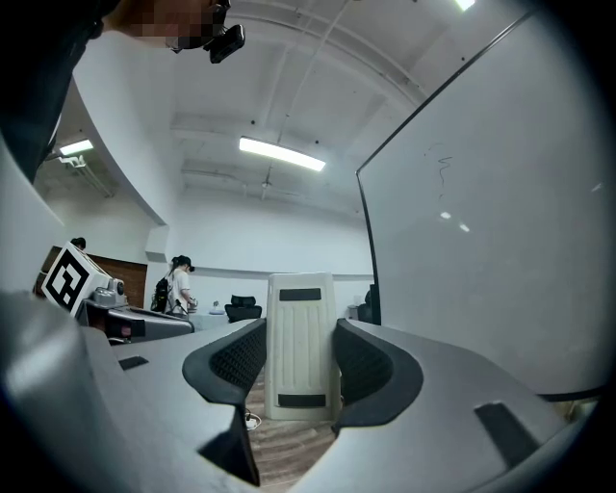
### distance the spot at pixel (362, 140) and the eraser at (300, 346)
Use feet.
9.5 feet

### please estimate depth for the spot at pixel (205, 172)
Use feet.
7.2 feet

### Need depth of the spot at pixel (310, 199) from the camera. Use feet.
10.5 feet

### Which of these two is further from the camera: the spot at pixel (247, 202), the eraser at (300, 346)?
The spot at pixel (247, 202)

